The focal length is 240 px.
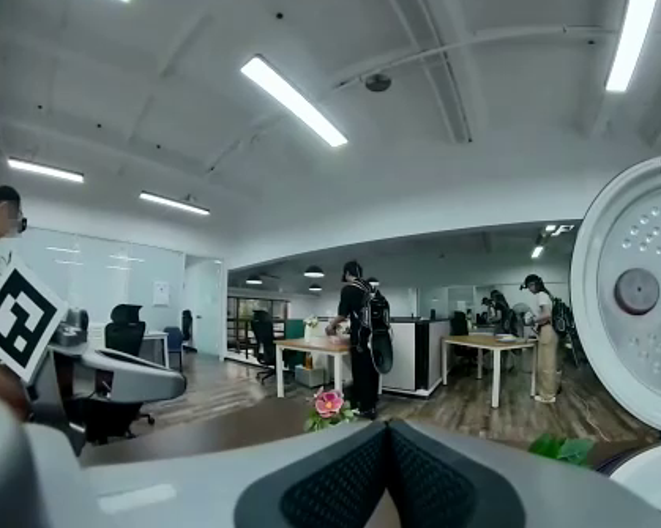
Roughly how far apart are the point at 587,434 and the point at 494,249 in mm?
3677

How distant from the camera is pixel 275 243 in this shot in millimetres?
4684

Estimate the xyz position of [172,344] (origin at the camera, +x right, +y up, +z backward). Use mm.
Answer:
(-2851, -1294, -3895)

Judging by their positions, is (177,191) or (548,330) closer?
(548,330)

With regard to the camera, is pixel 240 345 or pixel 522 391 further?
pixel 240 345

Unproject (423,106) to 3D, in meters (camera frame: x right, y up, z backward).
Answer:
(0.972, 1.880, -2.447)

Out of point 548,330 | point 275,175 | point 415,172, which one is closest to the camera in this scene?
point 548,330

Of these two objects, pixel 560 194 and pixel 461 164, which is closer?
pixel 560 194

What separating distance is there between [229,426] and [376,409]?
195.4cm

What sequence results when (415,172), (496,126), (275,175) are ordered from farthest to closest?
(275,175)
(415,172)
(496,126)

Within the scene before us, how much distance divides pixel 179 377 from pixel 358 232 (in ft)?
11.332

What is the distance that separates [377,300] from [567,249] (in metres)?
4.054

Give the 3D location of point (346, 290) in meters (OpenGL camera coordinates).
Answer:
(0.149, -0.258, -2.323)

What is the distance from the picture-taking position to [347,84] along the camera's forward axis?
217.3cm

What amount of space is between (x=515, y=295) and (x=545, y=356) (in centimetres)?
222.6

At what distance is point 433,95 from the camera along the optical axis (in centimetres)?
227.2

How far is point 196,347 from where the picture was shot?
513.7 centimetres

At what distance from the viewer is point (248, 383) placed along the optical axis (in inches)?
120.57

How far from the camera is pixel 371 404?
2.058 metres

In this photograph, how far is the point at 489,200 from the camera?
94.87 inches

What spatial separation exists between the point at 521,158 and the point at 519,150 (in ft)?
0.347

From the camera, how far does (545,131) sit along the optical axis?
6.441 feet

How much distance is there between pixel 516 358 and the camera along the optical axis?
295.7cm
